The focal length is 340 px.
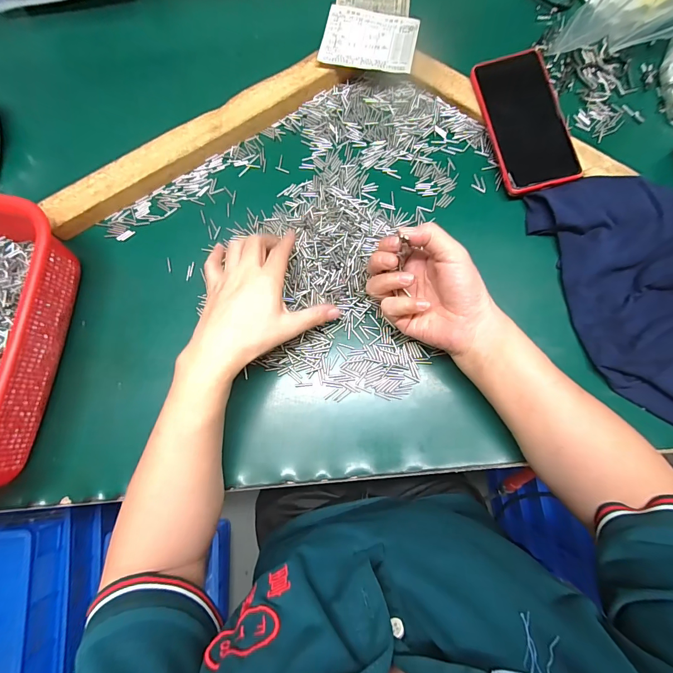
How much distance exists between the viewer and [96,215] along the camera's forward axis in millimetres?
386

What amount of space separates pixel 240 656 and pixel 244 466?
5.93 inches

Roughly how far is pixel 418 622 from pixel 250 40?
639 millimetres

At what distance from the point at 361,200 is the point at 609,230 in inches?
9.91

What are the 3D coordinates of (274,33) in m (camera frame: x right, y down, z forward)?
(-0.084, -0.410, 0.458)

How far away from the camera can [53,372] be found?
34.6cm

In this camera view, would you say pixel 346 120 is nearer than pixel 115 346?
No

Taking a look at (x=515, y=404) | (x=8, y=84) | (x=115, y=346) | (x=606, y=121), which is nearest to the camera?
(x=515, y=404)

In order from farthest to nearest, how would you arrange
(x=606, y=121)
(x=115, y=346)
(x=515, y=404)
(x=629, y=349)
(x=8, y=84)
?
(x=8, y=84) → (x=606, y=121) → (x=115, y=346) → (x=629, y=349) → (x=515, y=404)

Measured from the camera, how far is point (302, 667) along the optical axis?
189 millimetres

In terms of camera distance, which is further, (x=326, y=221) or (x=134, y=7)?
(x=134, y=7)

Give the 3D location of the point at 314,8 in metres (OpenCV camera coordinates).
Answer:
(-0.031, -0.459, 0.474)

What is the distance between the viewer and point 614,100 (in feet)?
1.30

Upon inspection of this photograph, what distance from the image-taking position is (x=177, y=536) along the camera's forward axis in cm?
27.7

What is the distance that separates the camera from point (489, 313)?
277 millimetres

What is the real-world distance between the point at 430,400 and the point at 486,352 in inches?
3.08

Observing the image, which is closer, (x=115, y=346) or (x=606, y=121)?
(x=115, y=346)

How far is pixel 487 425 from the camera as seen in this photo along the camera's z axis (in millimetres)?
320

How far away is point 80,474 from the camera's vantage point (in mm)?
330

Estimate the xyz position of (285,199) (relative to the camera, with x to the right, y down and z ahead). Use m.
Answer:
(-0.059, -0.158, 0.390)

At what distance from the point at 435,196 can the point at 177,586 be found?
1.448ft

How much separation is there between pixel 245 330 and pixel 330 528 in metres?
0.18

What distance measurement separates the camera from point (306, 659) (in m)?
0.19
